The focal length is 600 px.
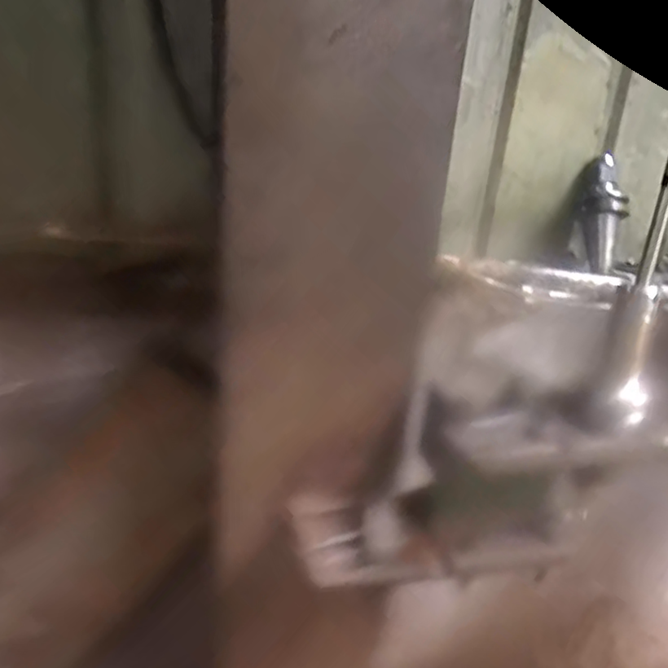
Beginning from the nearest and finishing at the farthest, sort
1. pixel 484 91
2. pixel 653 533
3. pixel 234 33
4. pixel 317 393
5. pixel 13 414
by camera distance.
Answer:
pixel 234 33
pixel 317 393
pixel 13 414
pixel 484 91
pixel 653 533

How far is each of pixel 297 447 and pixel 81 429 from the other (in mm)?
426

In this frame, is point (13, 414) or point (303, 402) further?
point (13, 414)

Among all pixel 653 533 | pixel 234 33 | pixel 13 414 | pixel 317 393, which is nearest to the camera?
pixel 234 33

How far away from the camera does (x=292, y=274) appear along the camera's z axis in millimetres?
589

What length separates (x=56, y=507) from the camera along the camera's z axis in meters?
0.955

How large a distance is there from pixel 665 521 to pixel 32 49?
1500mm

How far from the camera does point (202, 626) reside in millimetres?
1145

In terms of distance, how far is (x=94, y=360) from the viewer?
932 mm

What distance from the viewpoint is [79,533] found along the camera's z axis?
0.990 metres

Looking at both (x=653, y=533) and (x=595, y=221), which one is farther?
(x=653, y=533)

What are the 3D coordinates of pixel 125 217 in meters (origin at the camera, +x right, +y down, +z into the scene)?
(-0.379, -0.212, 1.087)

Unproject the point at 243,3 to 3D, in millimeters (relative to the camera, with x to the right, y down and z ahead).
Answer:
(-73, -267, 484)

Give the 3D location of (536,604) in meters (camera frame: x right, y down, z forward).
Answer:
(0.440, 0.588, 1.301)

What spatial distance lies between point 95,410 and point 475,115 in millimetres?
794

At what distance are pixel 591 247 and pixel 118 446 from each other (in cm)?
88.9

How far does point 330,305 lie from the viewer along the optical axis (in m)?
0.624

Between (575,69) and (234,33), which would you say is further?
(575,69)

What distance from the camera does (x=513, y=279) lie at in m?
1.018

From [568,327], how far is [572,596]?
25.71 inches

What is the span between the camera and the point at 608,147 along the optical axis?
113.5 cm

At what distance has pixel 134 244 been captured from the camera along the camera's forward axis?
1129mm

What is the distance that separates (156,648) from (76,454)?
0.449 m
